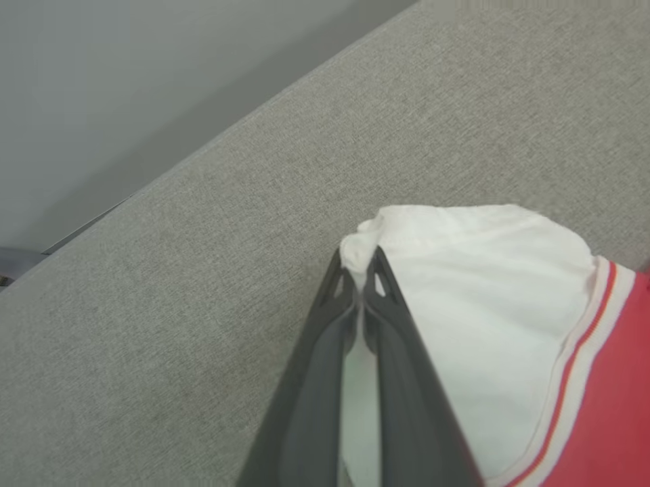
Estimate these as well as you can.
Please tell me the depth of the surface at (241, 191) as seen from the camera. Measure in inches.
It's roughly 7.7 inches from the lens.
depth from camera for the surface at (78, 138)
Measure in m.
The camera is 0.369 meters from the surface at (78, 138).
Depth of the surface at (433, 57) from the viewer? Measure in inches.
7.7 inches.
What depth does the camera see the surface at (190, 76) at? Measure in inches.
Depth: 14.4 inches.
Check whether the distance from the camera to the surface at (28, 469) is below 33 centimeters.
Yes.
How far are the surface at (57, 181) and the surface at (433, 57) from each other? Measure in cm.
About 45.0 centimeters, straight-line.
